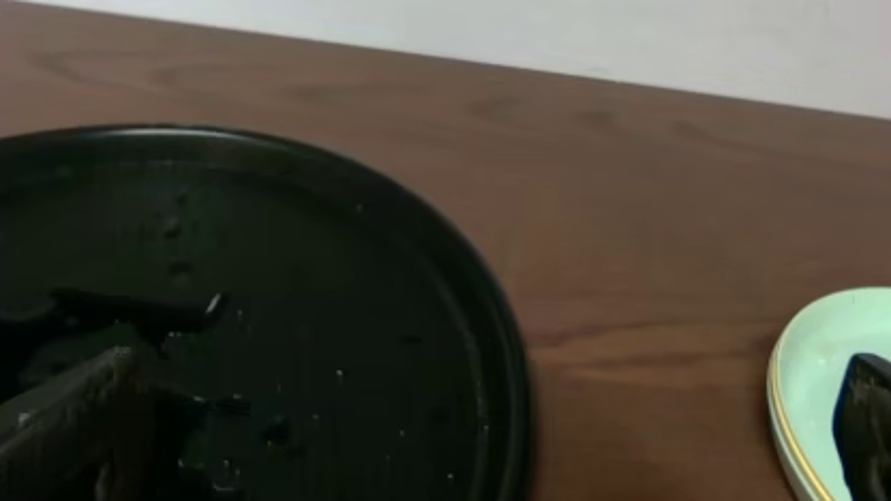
How far does the TCP still need to travel forward to reach the level of the tray at x=232, y=313 in metres? Just the number.
0.187

Whether the tray at x=232, y=313 is to the gripper's right.
no

